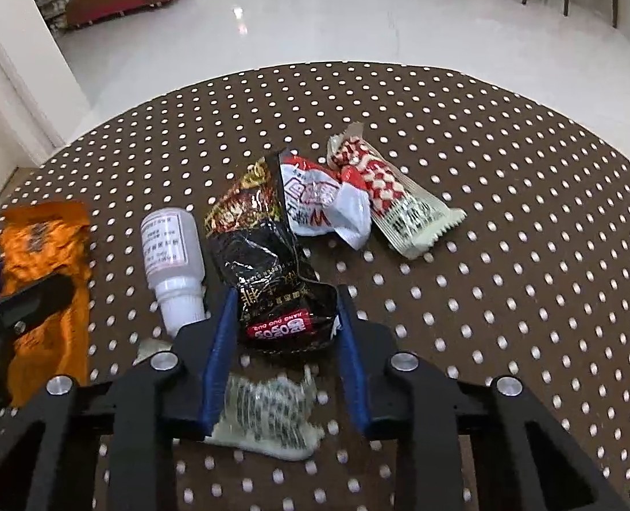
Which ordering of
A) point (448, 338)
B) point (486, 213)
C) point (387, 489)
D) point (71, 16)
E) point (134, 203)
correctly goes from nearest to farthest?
point (387, 489) < point (448, 338) < point (486, 213) < point (134, 203) < point (71, 16)

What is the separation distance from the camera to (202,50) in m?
1.61

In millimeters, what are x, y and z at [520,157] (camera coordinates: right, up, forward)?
(108, 47, 158)

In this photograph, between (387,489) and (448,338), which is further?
(448,338)

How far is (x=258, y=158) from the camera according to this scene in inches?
6.89

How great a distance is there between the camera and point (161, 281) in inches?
4.82

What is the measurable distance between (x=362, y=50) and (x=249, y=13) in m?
0.91

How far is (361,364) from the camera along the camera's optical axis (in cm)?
8.0

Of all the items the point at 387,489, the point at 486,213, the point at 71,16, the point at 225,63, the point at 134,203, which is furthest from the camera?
the point at 71,16

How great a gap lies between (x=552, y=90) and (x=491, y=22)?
2.333ft

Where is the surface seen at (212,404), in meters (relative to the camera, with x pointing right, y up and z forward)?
(-0.021, -0.033, 0.070)

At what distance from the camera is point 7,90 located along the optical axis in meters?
0.93

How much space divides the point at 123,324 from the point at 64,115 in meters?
1.70

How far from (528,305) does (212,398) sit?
118 mm

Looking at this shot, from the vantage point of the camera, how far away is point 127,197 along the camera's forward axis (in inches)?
6.80

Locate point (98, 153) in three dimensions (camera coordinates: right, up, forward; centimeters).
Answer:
(-14.4, 6.4, 19.7)

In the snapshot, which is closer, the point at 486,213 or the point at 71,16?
the point at 486,213

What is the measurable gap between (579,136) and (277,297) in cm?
19.6

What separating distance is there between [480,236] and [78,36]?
3.51 m

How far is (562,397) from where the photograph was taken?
10.3 cm

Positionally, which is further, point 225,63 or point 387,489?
point 225,63

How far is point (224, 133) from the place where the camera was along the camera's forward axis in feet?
0.62

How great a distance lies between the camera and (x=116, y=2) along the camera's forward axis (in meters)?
2.04
